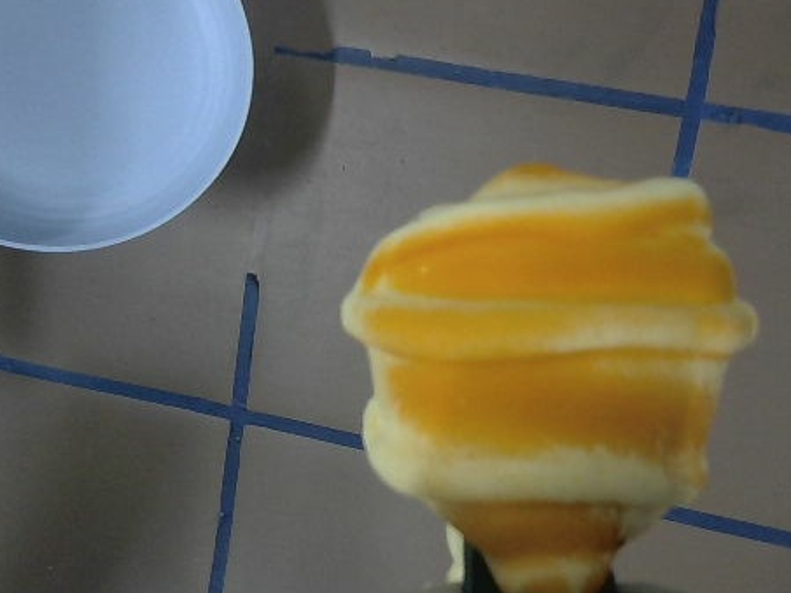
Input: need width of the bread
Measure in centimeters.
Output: Just about 6.4 cm.
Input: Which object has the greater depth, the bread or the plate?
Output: The plate, I'd say.
